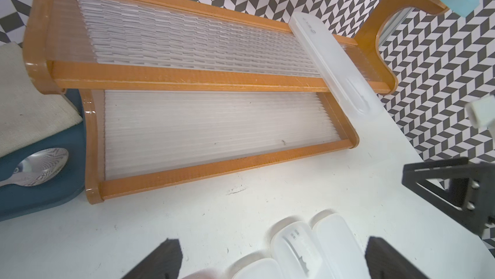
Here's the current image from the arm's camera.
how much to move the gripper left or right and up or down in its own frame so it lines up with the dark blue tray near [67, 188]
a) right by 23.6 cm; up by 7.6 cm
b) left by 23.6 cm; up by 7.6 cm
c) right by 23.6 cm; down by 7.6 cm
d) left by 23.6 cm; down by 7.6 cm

d

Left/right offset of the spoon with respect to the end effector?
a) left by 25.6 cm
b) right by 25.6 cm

a

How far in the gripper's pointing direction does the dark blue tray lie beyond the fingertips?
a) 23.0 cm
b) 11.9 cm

b

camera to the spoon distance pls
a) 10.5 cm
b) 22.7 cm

b

